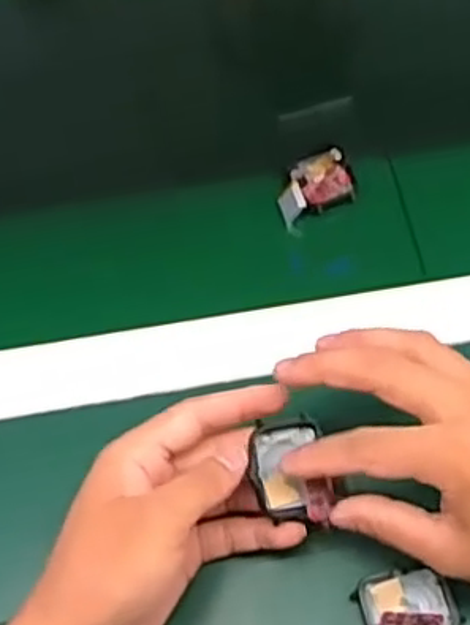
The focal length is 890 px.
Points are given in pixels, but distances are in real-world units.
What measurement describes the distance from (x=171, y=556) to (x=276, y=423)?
0.083m

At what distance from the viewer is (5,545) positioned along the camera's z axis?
456 mm

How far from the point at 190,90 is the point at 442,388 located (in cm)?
35.1

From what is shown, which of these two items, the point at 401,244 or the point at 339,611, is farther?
the point at 401,244

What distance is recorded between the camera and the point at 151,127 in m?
0.634

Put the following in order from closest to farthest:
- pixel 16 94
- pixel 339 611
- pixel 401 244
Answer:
1. pixel 339 611
2. pixel 401 244
3. pixel 16 94

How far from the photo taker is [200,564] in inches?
16.57

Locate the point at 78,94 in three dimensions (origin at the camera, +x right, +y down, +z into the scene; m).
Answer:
(-0.107, -0.149, 0.626)

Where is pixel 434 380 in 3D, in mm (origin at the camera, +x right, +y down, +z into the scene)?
(84, 29, 371)

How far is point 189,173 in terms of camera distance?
633 mm

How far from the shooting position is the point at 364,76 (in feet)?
3.513

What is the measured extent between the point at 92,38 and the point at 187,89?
0.242 ft

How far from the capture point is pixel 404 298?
538mm

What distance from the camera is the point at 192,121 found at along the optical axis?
25.23 inches

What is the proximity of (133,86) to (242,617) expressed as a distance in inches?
15.05

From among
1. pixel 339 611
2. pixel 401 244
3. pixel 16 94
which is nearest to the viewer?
pixel 339 611

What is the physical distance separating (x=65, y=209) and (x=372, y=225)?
0.682 feet

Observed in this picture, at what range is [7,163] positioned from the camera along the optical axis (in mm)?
598

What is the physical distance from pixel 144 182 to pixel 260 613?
1.048ft

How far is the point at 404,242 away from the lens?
519mm

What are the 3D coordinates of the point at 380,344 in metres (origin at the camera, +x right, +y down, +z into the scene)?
(0.064, 0.014, 0.391)

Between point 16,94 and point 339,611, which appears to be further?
point 16,94
